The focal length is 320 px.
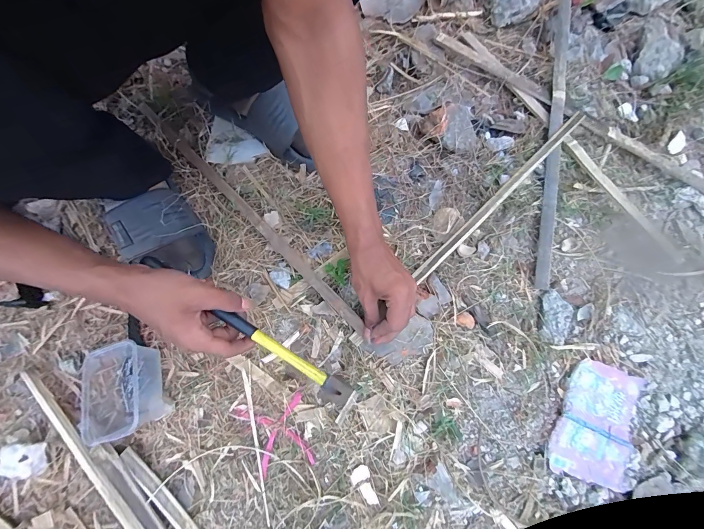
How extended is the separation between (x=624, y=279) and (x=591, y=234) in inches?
3.19

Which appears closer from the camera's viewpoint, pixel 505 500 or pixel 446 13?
pixel 505 500

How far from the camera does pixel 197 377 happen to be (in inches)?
16.53

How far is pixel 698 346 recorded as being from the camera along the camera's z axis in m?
0.458

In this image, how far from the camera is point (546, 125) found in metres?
0.510

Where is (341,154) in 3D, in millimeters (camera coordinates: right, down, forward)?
(-11, -111, 320)

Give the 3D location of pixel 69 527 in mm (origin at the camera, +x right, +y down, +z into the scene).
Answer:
(-335, 311, 375)

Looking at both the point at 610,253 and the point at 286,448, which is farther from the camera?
the point at 610,253

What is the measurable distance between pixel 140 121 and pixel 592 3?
82.6 centimetres

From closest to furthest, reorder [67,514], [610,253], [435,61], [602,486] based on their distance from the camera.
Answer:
[67,514], [602,486], [610,253], [435,61]

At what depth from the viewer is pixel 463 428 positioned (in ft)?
1.411

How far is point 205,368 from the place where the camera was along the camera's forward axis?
42.4 centimetres

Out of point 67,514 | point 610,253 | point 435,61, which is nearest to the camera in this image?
point 67,514

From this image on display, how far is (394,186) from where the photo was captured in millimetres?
505

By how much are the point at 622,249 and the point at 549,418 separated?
278mm

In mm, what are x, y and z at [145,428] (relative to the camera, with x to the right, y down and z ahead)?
(-266, 211, 408)

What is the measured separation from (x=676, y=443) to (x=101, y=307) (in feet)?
2.672

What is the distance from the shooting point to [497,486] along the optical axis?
16.59 inches

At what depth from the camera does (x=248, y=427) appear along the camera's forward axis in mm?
413

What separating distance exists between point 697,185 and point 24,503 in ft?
3.380

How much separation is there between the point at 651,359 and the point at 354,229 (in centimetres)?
47.1

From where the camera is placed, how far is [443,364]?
0.436 meters

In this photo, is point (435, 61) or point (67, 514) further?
point (435, 61)
